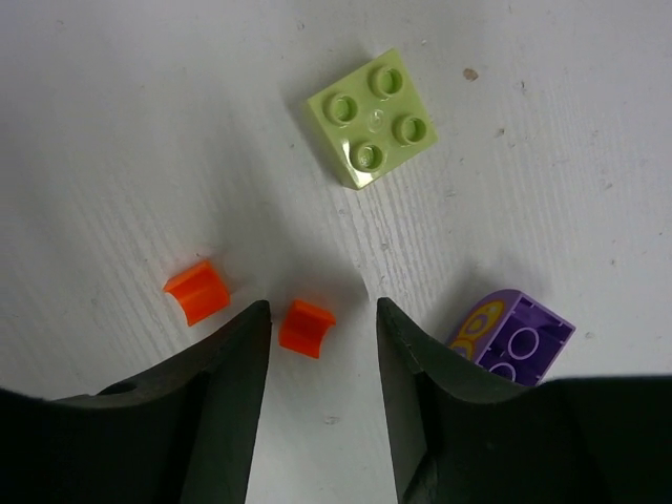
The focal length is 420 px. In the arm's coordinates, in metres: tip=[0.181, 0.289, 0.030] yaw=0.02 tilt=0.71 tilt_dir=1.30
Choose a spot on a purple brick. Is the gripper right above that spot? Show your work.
Purple brick: pixel (509, 335)
Spot straight below the gripper: (320, 304)
Error right in the picture ≈ 0.067 m
Error up in the picture ≈ -0.012 m
Picture right, in the arm's axes = (cos(yaw), sin(yaw)) = (cos(0.02), sin(0.02)) = (1.000, 0.020)
Picture up, in the arm's axes = (-sin(yaw), cos(yaw)) = (-0.020, 1.000)
Move = error right * picture right + error up * picture up = 0.067 * (1.000, 0.020) + (-0.012) * (-0.020, 1.000) = (0.067, -0.011) m
Target = tip + move = (0.181, 0.289) + (0.067, -0.011) = (0.248, 0.278) m
Length of the move = sqrt(0.067^2 + (-0.011)^2) = 0.068 m
Lined up (within 0.02 m)? 0.068 >= 0.02, so no
